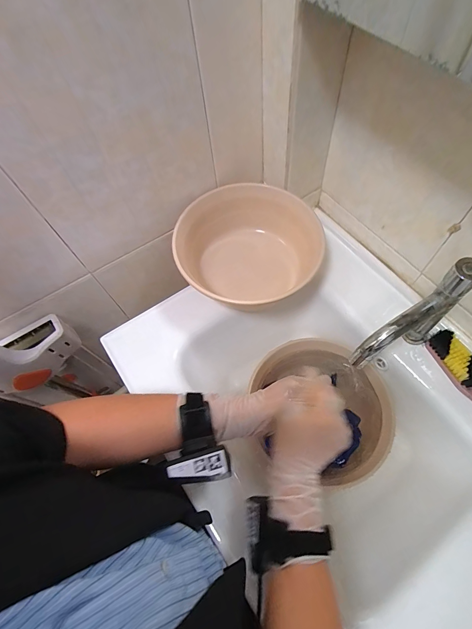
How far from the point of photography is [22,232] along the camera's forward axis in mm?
417

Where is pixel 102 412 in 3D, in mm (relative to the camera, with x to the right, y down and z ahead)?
(-138, 105, 325)

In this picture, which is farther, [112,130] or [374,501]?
[374,501]

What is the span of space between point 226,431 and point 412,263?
1.281 feet

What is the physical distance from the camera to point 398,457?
1.562ft

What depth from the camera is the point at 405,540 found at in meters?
0.377

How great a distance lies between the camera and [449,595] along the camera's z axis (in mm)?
317

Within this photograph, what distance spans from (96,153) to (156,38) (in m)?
0.139

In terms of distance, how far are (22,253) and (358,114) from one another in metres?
0.496

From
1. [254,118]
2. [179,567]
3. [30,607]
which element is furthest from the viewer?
[254,118]

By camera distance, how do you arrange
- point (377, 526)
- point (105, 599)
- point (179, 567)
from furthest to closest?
point (377, 526) → point (179, 567) → point (105, 599)

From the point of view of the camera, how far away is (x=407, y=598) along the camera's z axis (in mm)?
324

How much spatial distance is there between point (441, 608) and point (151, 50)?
0.706m

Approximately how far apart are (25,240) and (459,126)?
1.767 ft

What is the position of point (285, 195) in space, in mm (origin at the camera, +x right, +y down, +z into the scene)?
(89, -202, 530)

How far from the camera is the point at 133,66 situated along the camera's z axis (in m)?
0.358

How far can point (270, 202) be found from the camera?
1.771 feet

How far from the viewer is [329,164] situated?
527 mm

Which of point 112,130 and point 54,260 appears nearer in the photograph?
point 112,130

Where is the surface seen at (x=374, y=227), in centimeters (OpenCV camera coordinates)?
(23.7, -14.4, 50.5)

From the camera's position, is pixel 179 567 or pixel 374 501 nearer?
pixel 179 567

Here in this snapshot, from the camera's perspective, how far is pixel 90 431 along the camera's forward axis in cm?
31.1

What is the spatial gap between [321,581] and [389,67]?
539 mm
